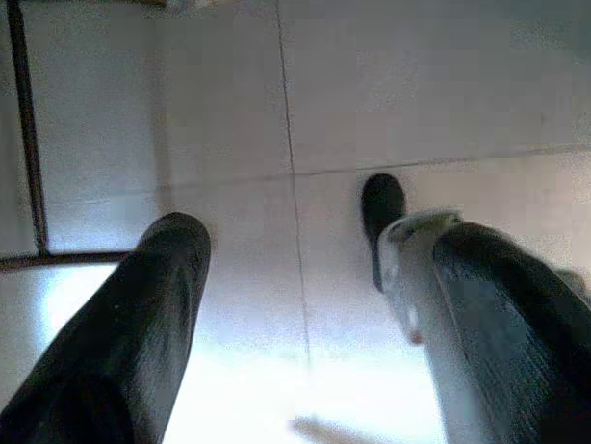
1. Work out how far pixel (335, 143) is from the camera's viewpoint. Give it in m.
About 0.654 m.
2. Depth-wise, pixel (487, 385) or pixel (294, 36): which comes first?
Pixel (487, 385).
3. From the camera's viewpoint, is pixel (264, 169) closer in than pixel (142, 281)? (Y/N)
N.
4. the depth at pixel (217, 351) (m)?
About 0.727 m.
